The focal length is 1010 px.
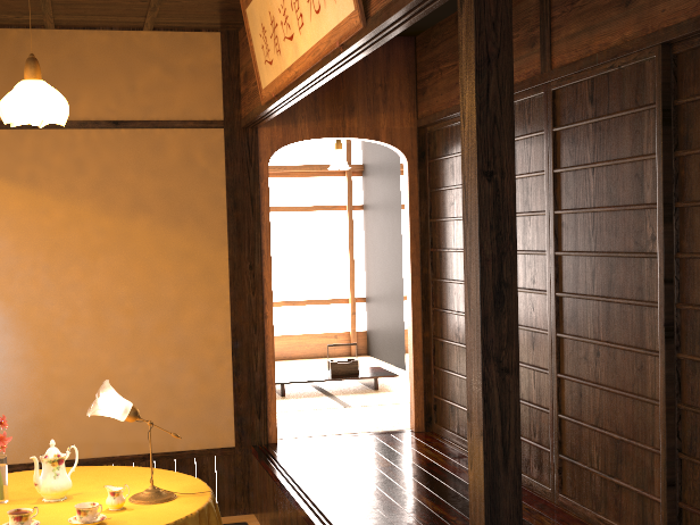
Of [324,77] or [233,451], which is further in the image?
[233,451]

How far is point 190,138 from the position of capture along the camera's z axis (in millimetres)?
6224

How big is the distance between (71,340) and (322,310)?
9.15 m

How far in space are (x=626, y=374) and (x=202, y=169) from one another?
3.10m

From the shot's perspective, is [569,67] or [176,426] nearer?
[569,67]

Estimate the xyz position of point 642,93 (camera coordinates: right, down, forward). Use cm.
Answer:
(115, -66, 400)

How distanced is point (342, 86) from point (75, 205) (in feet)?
6.00

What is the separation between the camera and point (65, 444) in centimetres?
607

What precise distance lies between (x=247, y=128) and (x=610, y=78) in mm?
2696

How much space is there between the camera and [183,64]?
20.4ft

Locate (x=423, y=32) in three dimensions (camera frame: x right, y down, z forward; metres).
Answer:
(0.46, -1.46, 6.43)

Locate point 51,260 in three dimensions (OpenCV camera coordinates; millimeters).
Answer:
(-1795, -10, 6027)

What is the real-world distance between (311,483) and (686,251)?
2.44 meters

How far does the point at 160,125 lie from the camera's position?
20.2 ft

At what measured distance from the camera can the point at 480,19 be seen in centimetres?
255

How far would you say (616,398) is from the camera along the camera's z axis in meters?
4.27

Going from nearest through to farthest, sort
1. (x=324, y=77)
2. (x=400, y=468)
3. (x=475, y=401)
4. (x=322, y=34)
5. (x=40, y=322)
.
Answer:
(x=475, y=401) < (x=322, y=34) < (x=324, y=77) < (x=400, y=468) < (x=40, y=322)

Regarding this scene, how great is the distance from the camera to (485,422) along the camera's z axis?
257 centimetres

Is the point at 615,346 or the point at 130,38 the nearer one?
the point at 615,346

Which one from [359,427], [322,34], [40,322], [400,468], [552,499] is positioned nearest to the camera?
[322,34]

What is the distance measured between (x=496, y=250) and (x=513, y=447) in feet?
1.67

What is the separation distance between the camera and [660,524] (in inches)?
156

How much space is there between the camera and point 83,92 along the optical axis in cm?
606
